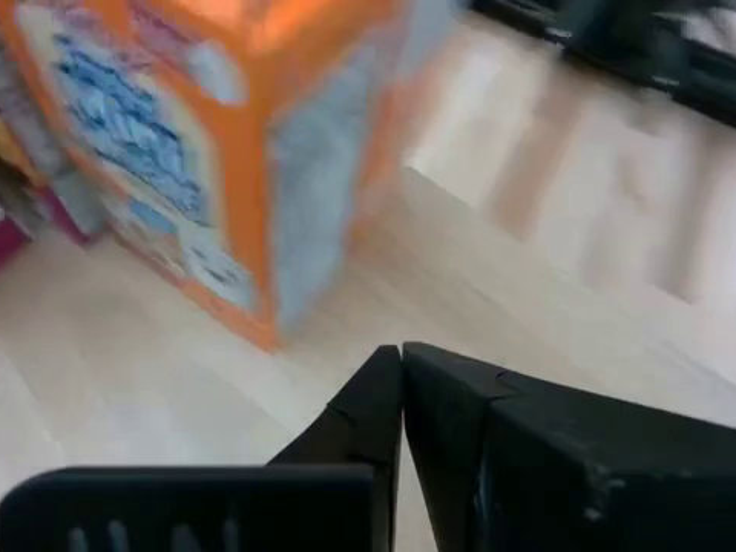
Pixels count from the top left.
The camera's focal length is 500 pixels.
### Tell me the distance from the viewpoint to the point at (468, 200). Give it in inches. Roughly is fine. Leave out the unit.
16

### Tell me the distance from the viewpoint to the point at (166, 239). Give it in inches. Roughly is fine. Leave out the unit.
6

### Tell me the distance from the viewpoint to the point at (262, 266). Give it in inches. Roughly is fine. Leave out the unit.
5

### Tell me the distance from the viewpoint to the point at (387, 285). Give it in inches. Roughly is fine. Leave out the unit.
7

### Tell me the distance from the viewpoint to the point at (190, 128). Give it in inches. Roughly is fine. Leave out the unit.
3

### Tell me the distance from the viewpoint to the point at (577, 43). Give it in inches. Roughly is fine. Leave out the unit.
20

